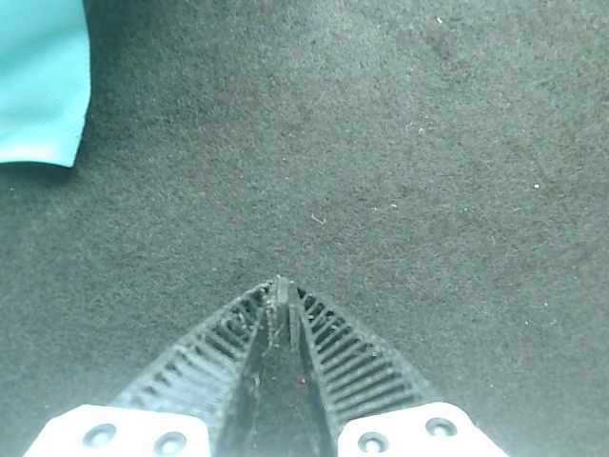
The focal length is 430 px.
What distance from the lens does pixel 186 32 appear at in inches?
6.29

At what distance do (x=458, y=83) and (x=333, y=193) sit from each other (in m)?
0.057

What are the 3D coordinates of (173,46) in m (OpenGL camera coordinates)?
(-0.046, 0.064, -0.158)

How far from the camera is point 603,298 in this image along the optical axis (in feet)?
0.470

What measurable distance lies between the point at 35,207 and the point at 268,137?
0.089m

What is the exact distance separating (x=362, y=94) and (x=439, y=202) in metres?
0.046

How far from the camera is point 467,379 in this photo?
0.146m

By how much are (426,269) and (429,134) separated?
0.046m

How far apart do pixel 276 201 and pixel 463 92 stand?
75mm

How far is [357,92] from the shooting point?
0.495 feet

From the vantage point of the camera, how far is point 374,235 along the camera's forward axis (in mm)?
151

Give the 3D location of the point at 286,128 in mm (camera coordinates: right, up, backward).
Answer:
(-4, 33, -152)

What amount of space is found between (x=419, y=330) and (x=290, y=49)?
0.108 meters

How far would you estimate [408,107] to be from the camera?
150mm

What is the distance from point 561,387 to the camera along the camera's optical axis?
14.5cm

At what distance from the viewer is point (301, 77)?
0.502ft

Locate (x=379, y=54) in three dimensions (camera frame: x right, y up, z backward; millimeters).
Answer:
(28, 59, -152)

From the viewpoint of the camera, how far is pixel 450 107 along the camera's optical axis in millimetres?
149
